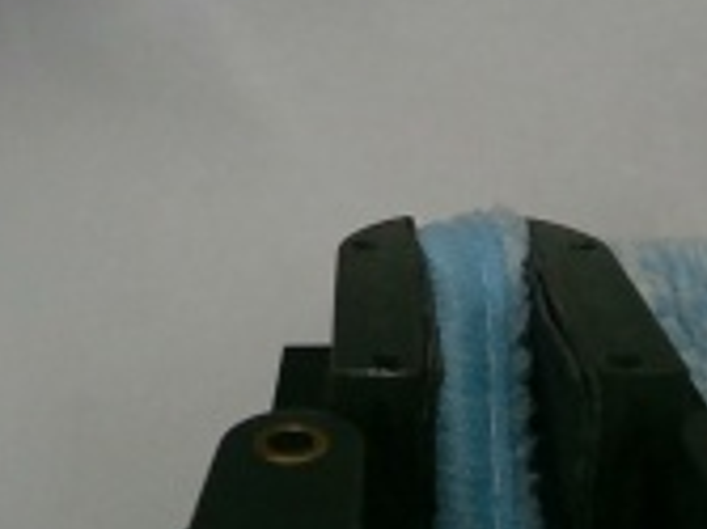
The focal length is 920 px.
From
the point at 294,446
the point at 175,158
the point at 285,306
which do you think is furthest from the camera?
the point at 175,158

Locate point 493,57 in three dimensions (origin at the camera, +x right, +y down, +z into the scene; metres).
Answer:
(0.028, -0.041, 0.179)

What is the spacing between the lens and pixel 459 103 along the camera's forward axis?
0.176 metres

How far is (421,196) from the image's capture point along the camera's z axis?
0.546 feet

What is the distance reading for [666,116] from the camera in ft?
0.542

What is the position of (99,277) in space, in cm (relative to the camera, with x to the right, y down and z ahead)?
(-4.6, 0.2, 17.1)

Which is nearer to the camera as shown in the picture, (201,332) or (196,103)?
(201,332)

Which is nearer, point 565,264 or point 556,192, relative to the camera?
point 565,264

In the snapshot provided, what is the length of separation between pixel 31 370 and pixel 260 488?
113 millimetres

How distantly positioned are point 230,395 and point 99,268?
0.125ft

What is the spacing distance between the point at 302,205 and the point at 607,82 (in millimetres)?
62

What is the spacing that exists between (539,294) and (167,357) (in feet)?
0.297

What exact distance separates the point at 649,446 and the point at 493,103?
0.372 ft

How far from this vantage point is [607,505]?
0.231 feet

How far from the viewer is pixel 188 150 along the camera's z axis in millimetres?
182

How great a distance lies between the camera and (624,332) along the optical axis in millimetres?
77

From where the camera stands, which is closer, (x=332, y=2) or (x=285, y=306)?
(x=285, y=306)

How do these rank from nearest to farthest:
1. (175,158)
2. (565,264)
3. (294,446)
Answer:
1. (294,446)
2. (565,264)
3. (175,158)

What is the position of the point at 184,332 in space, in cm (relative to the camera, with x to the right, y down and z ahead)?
(-2.9, 1.2, 16.2)

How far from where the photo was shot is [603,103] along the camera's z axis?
169mm

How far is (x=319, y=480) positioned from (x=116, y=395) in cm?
10.2

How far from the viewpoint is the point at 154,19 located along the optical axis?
0.664ft

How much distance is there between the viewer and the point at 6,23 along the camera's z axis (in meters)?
0.211
